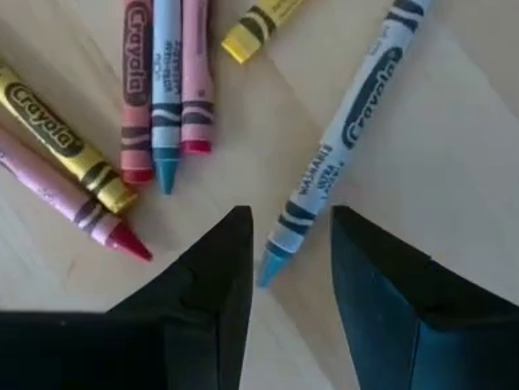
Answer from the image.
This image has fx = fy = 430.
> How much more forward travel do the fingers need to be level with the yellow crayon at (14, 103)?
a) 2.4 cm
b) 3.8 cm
a
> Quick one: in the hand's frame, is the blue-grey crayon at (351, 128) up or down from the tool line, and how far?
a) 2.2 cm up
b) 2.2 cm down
a
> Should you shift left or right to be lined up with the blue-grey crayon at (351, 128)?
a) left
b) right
b
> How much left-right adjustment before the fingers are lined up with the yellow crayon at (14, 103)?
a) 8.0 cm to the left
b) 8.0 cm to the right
a
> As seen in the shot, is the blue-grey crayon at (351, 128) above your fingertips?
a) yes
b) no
a
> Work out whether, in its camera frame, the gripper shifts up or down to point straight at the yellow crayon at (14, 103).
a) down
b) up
b
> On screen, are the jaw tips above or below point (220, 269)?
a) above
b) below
a
